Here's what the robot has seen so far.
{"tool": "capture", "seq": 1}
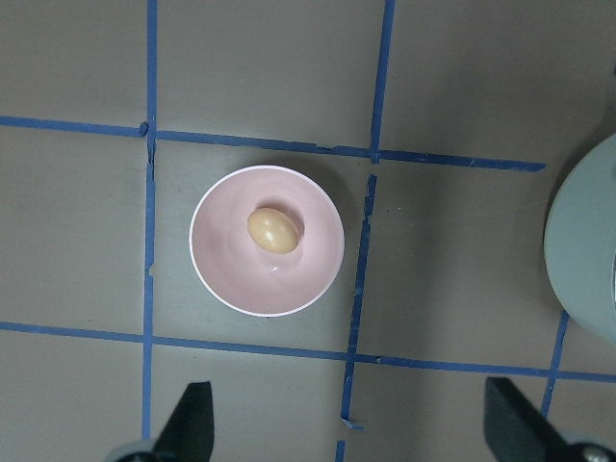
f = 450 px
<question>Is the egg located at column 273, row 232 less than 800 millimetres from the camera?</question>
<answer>Yes.</answer>
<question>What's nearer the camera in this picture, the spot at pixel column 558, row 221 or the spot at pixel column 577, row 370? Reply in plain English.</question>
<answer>The nearer one is the spot at pixel column 558, row 221.</answer>
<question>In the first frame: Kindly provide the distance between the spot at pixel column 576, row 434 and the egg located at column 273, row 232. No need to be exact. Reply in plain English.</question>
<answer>approx 441 millimetres</answer>
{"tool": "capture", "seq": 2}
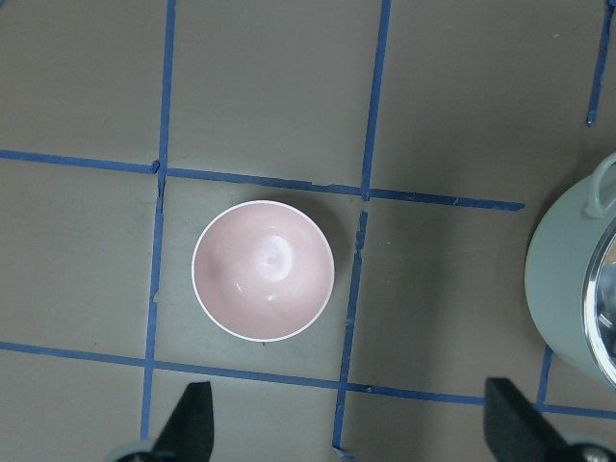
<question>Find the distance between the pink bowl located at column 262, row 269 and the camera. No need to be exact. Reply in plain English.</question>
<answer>Close to 521 millimetres.</answer>
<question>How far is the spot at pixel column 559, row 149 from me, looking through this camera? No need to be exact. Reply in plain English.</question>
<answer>About 501 millimetres from the camera.</answer>
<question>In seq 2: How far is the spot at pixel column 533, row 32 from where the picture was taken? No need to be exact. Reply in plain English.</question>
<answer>The depth is 488 millimetres.</answer>
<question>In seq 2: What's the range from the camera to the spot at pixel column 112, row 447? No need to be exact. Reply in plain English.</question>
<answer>Somewhere near 564 millimetres.</answer>
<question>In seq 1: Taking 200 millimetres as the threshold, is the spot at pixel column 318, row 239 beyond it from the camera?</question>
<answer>Yes.</answer>
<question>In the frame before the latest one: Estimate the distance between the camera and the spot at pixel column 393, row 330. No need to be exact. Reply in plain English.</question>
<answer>That's 516 millimetres.</answer>
